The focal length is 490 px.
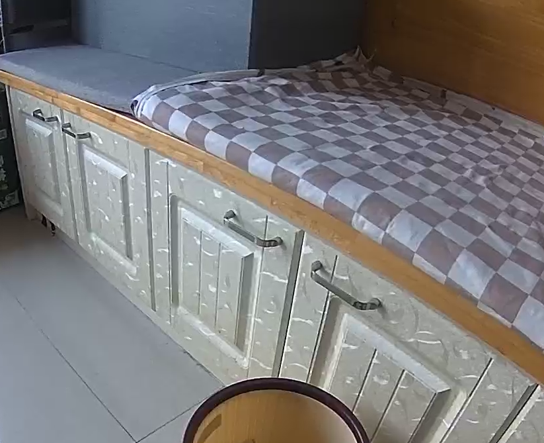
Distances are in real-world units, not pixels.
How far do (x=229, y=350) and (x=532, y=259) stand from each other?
57.4 cm

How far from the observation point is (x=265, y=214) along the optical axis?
688 millimetres

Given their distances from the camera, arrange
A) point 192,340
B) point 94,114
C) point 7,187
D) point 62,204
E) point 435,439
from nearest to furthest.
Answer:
point 435,439 < point 94,114 < point 192,340 < point 62,204 < point 7,187

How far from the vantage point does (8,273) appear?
121.5cm

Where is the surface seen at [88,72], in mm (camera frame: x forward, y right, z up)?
(974, -373, 335)

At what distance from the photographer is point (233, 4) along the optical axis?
0.866 meters

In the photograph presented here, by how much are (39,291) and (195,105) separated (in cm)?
73.6

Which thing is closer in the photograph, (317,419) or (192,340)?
(317,419)

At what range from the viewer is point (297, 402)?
667mm

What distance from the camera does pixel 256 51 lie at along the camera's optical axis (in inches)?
35.11

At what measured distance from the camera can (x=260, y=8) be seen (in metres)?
0.852

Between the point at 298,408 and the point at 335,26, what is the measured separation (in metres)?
0.782

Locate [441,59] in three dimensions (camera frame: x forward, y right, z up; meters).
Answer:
(1.002, 0.372, 0.369)

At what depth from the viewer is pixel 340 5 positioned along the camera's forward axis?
3.274 ft

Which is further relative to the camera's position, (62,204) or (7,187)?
(7,187)

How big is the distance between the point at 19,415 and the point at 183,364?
1.203ft

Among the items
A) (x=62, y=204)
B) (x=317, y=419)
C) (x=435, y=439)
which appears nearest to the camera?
(x=435, y=439)

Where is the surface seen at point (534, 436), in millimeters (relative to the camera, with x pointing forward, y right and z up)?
(469, 310, -222)

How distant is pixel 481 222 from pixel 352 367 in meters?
0.274

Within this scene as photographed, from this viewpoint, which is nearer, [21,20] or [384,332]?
[384,332]

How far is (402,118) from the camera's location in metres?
0.845

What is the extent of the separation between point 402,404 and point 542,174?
0.450 meters

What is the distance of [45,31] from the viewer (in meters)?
1.285
